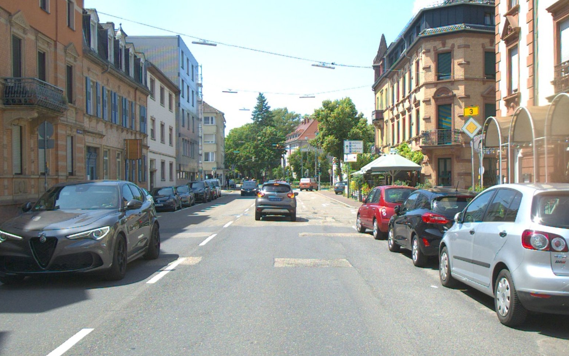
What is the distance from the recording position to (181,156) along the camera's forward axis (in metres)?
57.2

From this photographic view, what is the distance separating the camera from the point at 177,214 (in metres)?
31.0

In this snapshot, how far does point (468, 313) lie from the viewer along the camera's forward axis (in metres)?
7.16

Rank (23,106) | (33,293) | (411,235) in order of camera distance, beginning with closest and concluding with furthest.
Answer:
(33,293) < (411,235) < (23,106)

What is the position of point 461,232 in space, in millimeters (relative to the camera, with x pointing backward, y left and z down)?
(-8558, -2582, 760)

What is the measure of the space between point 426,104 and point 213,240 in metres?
28.3

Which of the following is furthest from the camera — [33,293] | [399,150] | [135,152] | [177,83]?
[177,83]

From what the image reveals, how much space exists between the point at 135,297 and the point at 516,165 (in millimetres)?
20809

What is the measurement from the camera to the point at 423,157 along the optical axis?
41.2m

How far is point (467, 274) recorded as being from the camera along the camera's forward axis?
27.4ft

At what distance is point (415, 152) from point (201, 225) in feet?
81.5

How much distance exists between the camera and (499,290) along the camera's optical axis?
7.01m

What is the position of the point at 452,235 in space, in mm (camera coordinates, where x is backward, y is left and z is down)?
(-9047, -2584, 839)

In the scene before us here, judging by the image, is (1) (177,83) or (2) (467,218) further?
(1) (177,83)

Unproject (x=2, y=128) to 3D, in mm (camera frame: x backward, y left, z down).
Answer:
(-21809, 10281, -1724)

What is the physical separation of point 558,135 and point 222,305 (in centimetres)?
1172

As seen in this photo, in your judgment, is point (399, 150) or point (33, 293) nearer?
point (33, 293)

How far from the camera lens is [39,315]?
7191 mm

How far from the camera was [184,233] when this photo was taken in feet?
61.1

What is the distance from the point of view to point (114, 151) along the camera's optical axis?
3640cm

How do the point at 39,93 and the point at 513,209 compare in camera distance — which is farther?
the point at 39,93

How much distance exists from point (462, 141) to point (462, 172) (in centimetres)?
194

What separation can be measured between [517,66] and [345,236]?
11795mm
